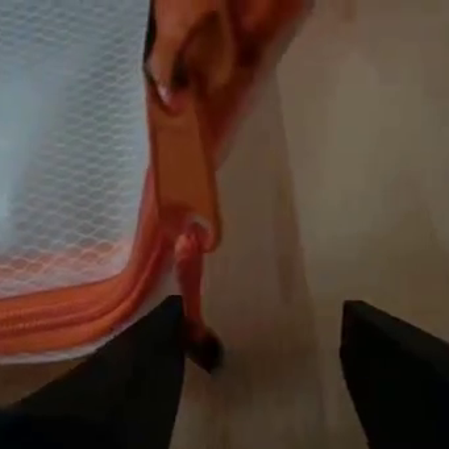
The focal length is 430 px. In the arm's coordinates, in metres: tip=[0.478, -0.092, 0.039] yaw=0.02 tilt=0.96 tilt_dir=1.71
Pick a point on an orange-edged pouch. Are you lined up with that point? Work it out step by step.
Orange-edged pouch: at (40, 211)
Going straight down, the gripper lands at: (262, 358)
Gap right in the image ≈ -0.072 m
Gap up in the image ≈ 0.046 m
Image right, in the arm's axes = (cos(yaw), sin(yaw)) = (cos(0.02), sin(0.02)) = (1.000, 0.020)
Image up, in the arm's axes = (-sin(yaw), cos(yaw)) = (-0.020, 1.000)
Move = gap right × image right + gap up × image up = -0.072 × (1.000, 0.020) + 0.046 × (-0.020, 1.000) = (-0.073, 0.045) m
New position = tip + move = (0.478, -0.092) + (-0.073, 0.045) = (0.405, -0.047) m
Distance to move = √((-0.073)² + 0.045²) = 0.086 m
Lined up (within 0.02 m)? 0.086 ≥ 0.02, so no
